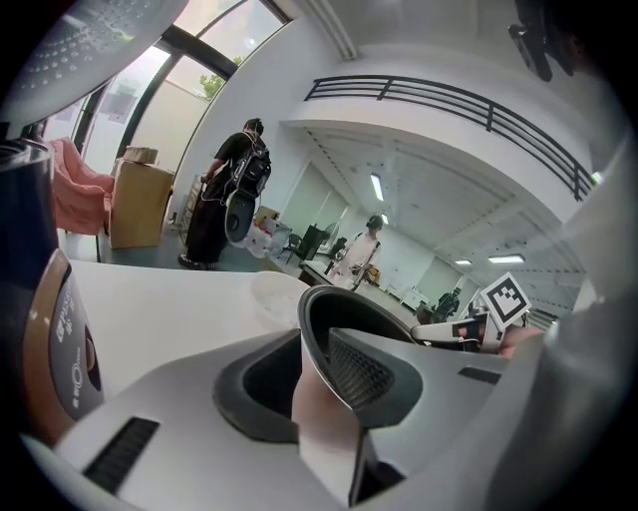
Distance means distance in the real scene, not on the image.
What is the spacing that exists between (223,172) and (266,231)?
154.9 centimetres

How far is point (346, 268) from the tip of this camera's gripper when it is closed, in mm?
1727

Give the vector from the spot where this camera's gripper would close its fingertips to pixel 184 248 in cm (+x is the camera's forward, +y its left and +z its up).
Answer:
(137.0, 155.2, 15.1)

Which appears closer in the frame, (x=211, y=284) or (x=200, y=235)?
(x=211, y=284)

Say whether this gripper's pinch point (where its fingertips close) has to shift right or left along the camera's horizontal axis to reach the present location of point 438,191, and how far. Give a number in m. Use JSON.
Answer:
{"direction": "right", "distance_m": 2.190}

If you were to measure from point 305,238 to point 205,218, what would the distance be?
326.7 centimetres

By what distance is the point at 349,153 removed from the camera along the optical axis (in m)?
2.717

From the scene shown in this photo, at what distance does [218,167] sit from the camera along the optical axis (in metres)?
1.051

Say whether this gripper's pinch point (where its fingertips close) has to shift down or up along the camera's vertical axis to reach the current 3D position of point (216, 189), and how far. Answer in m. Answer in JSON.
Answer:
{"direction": "up", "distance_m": 0.628}

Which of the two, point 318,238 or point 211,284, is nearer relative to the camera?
point 211,284

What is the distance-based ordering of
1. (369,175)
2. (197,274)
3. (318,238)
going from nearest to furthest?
1. (197,274)
2. (369,175)
3. (318,238)

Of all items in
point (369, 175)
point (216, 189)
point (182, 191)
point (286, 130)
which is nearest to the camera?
point (216, 189)

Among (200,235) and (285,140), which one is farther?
(285,140)

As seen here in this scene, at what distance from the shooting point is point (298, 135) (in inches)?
103.18

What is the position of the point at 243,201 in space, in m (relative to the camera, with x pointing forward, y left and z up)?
(1.138, 0.577, 0.457)

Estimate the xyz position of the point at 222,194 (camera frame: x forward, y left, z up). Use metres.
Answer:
(1.115, 0.773, 0.530)

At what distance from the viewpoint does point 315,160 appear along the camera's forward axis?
332.5 centimetres

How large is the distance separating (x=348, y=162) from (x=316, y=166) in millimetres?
826

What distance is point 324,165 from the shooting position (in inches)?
142.13

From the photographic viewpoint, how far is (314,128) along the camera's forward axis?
2415 mm

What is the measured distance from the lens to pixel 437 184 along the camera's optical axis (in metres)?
1.933

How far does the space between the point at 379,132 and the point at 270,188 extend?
225.6 cm

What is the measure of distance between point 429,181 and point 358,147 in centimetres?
139.0

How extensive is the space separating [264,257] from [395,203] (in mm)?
3607

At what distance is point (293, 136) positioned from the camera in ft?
8.419

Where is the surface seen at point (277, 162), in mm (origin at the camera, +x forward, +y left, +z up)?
(2693, 721, 1895)

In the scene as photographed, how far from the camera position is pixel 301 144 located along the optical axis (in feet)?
9.194
